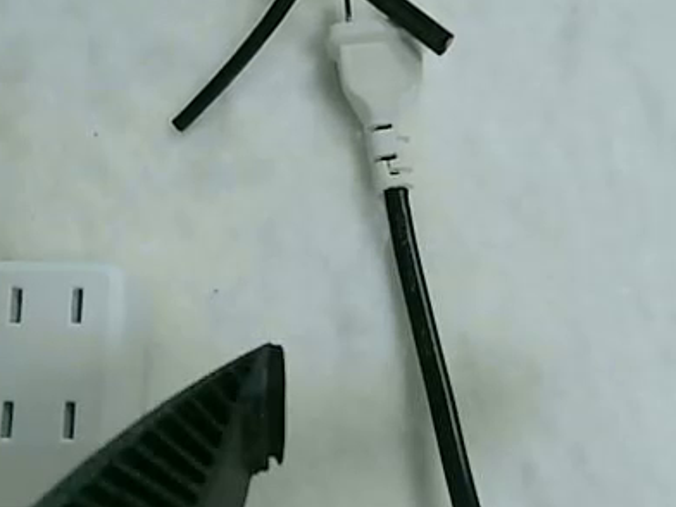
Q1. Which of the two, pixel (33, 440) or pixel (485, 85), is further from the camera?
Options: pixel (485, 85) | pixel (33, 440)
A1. pixel (485, 85)

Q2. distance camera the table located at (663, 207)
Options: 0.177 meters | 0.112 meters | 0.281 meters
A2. 0.177 meters

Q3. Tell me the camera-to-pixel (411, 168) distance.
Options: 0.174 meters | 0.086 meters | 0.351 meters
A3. 0.174 meters

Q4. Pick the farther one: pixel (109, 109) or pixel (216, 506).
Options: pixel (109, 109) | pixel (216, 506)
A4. pixel (109, 109)

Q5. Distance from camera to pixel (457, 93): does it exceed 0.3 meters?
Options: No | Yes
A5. No

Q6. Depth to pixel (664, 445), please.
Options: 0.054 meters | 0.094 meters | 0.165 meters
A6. 0.165 meters

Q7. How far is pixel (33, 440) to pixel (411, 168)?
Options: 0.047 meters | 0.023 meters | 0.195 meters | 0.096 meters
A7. 0.096 meters

